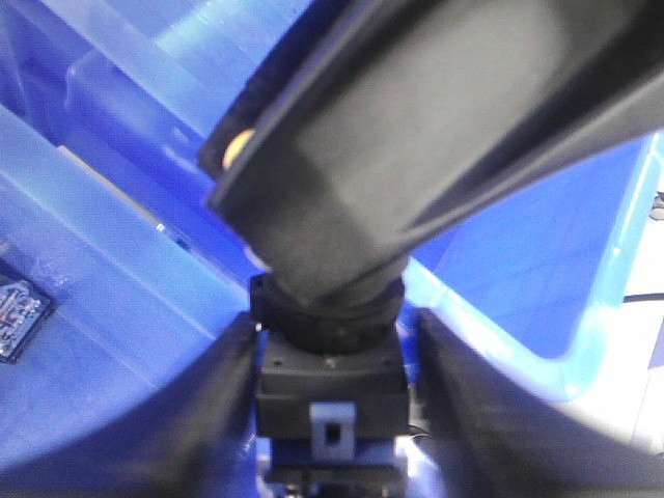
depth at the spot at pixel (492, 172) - 7.6 centimeters.
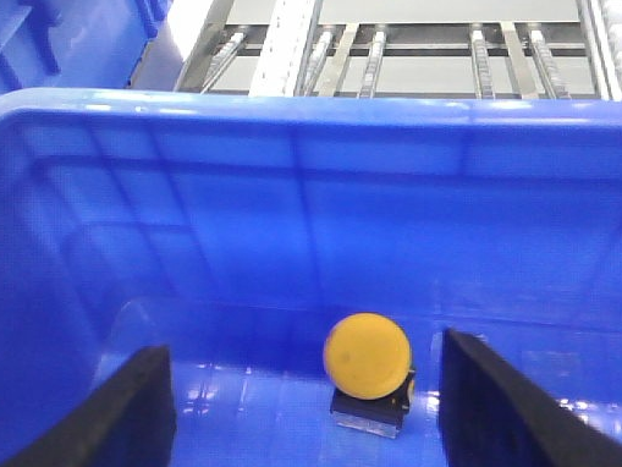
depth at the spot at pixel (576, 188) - 25.3 centimeters.
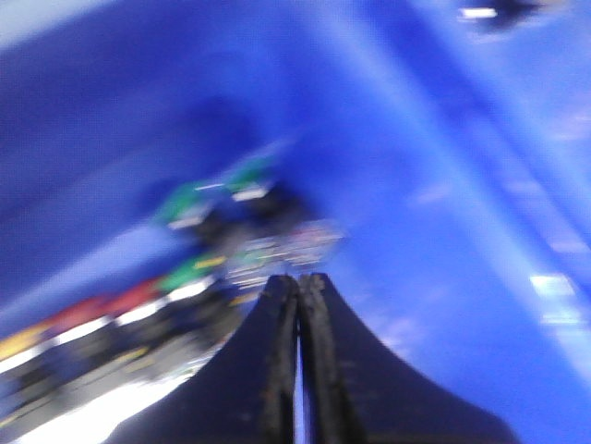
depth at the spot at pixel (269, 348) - 7.9 centimeters.
